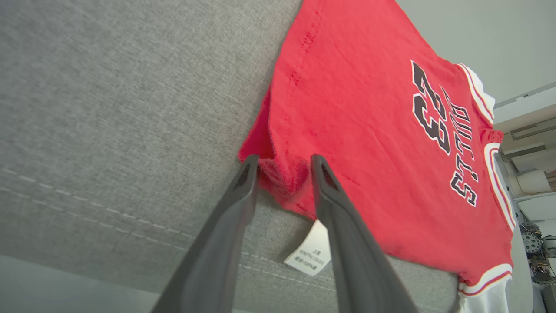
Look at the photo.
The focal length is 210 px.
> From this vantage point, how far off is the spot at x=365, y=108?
16.5 centimetres
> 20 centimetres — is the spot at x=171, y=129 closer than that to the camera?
yes
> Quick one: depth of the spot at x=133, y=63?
8.9 centimetres
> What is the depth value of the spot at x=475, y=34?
60.8 centimetres
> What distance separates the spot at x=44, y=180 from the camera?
8.0 centimetres
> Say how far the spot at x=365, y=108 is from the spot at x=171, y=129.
13.7 centimetres
